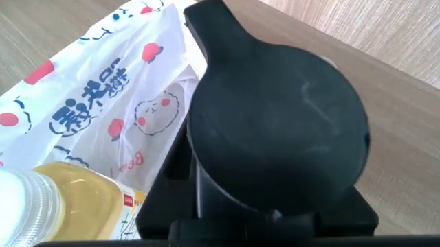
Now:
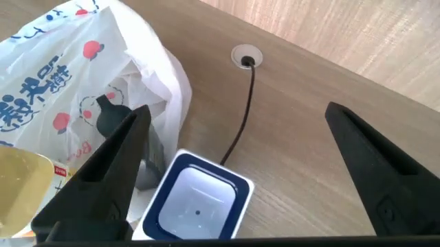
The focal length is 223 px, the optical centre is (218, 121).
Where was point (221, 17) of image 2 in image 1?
[279, 19]
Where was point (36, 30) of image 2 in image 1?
[103, 31]
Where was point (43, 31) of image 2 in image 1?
[110, 32]
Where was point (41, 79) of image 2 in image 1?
[102, 83]
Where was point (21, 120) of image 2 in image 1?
[80, 125]
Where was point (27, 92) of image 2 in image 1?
[89, 96]
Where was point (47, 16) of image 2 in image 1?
[114, 15]
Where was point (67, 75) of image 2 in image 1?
[125, 78]
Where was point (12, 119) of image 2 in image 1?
[71, 124]
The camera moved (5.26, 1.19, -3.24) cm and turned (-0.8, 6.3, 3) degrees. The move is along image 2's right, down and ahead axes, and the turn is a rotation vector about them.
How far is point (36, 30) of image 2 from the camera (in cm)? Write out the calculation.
In image 1: (103, 31)
Lens distortion: small
Without the rotation = (103, 31) rotated by (0.8, -6.3, -3) degrees = (64, 28)
Shift in x = 64 - 36 = 28 px
Pixels from centre = 64 - 218 = -154 px
Depth = (focal length * move right - pixels from centre * move ahead) / shift = (223 * 5.26 - (-154) * (-3.24)) / 28 = (1172.98 - 498.96) / 28 = 674.02 / 28 = 24.1 cm
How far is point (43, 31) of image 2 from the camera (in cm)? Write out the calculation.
In image 1: (110, 32)
Lens distortion: small
Without the rotation = (110, 32) rotated by (0.8, -6.3, -3) degrees = (72, 29)
Shift in x = 72 - 43 = 29 px
Pixels from centre = 72 - 218 = -146 px
Depth = (focal length * move right - pixels from centre * move ahead) / shift = (223 * 5.26 - (-146) * (-3.24)) / 29 = (1172.98 - 473.04) / 29 = 699.94 / 29 = 24.1 cm
